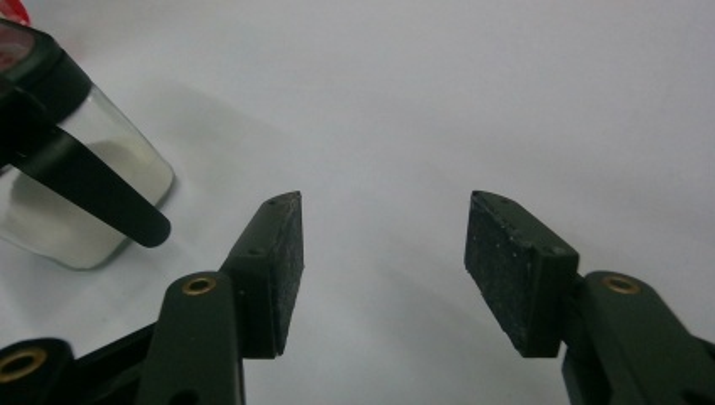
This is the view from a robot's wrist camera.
<question>Which one's nearer, the surface at (499, 230) or the surface at (162, 31)?</question>
<answer>surface at (499, 230)</answer>
<question>Distance from camera: which is greater, the surface at (182, 284) or the surface at (218, 90)?</question>
<answer>surface at (218, 90)</answer>
<question>What distance is the surface at (392, 68) from the camera at in millimetres? Number only.</question>
<answer>225</answer>
<question>The surface at (102, 311) to the surface at (218, 90), how far in millimetres? Number only.</question>
<answer>152</answer>
<question>nearer the camera? the surface at (102, 311) or the surface at (189, 171)</question>
<answer>surface at (102, 311)</answer>
<question>How far apart are the surface at (499, 230) and the surface at (162, 31) in real space, point to point in millimetres? Number only.</question>
<answer>343</answer>
